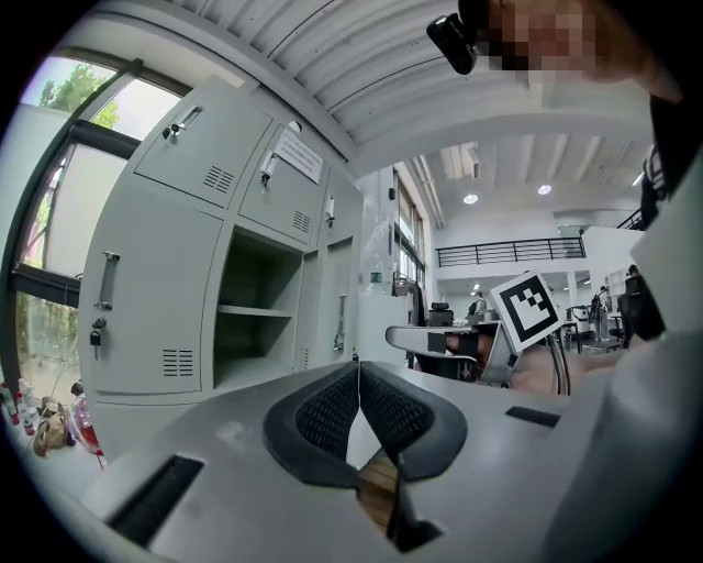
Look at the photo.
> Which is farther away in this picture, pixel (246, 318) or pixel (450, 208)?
Pixel (450, 208).
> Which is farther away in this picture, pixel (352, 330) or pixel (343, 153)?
Pixel (343, 153).
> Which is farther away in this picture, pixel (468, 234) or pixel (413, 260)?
Pixel (468, 234).
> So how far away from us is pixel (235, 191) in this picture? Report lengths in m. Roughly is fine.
0.4 meters.
